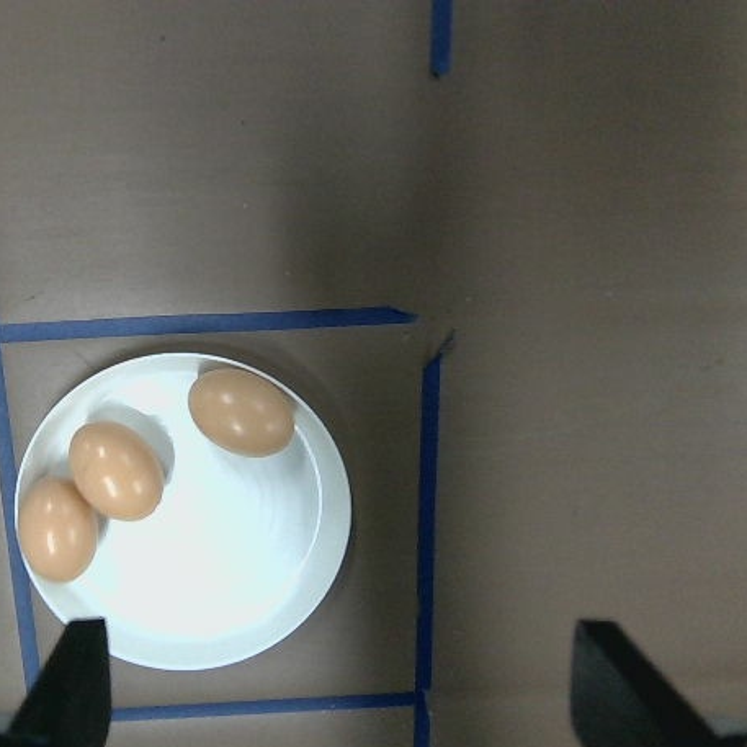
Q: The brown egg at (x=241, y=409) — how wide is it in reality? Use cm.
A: 5.6
